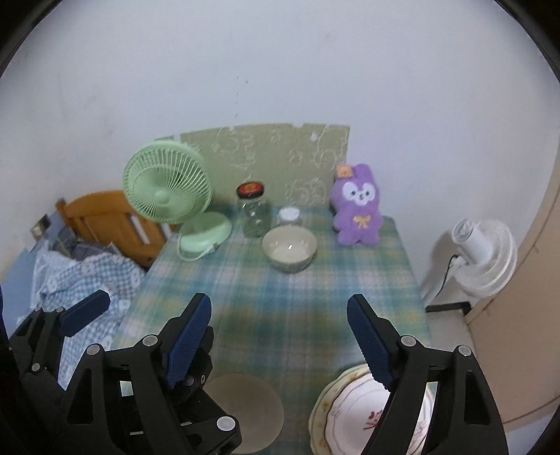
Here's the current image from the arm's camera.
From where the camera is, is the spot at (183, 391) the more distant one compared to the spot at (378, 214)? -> No.
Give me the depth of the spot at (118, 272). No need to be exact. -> 78 cm.
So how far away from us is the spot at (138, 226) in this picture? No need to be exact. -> About 80 cm from the camera.
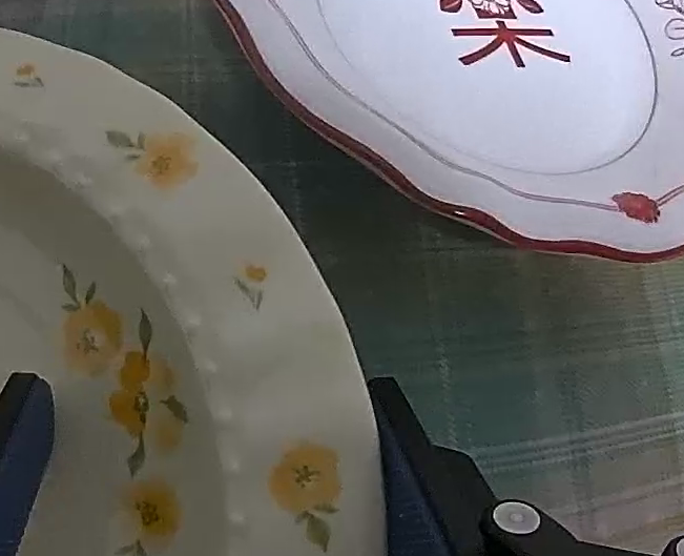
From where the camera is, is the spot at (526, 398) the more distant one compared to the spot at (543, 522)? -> Yes.
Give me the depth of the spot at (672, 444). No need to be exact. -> 15 cm.
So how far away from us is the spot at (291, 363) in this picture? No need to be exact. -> About 10 cm from the camera.
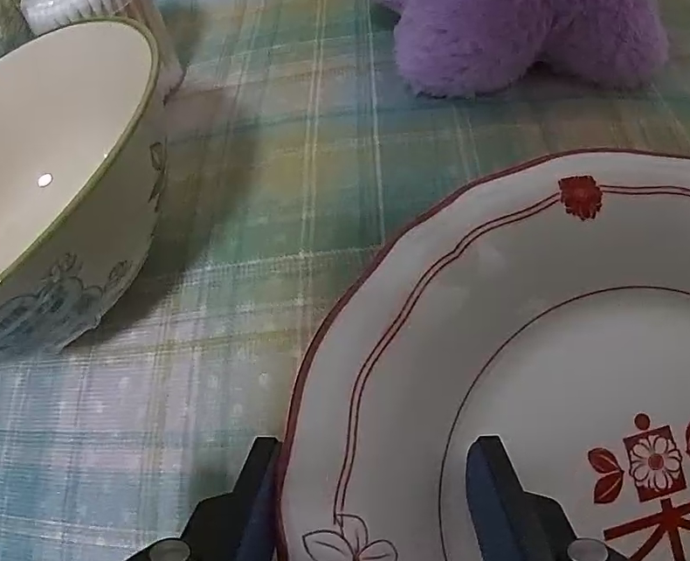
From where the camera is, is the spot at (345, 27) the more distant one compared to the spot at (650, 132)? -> Yes.
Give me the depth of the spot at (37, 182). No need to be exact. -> 17 cm.
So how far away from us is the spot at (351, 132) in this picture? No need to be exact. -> About 20 cm from the camera.
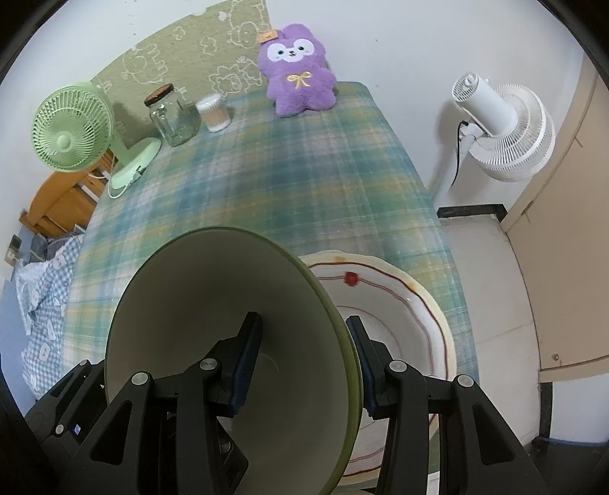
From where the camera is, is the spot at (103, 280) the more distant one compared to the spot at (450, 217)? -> No.
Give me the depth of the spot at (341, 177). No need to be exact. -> 30 cm.
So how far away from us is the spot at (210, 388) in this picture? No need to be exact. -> About 7 cm from the camera.
